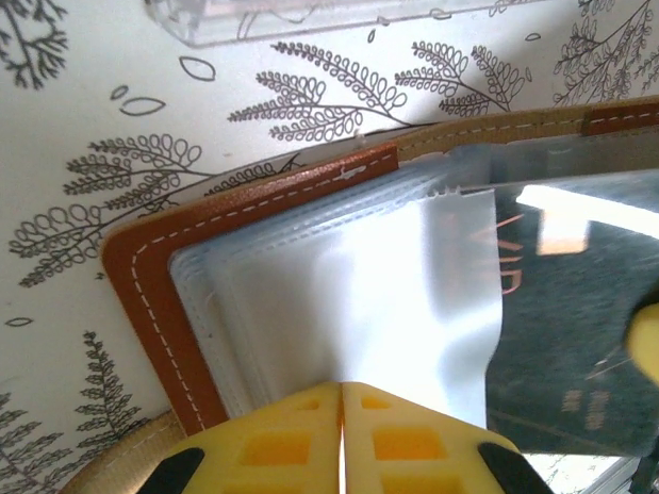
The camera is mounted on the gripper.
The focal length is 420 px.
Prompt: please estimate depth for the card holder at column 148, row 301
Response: 70 mm.

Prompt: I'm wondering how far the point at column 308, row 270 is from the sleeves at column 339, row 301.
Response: 11 mm.

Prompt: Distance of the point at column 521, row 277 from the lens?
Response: 91 mm.

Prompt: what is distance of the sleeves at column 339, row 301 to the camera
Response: 83 mm.

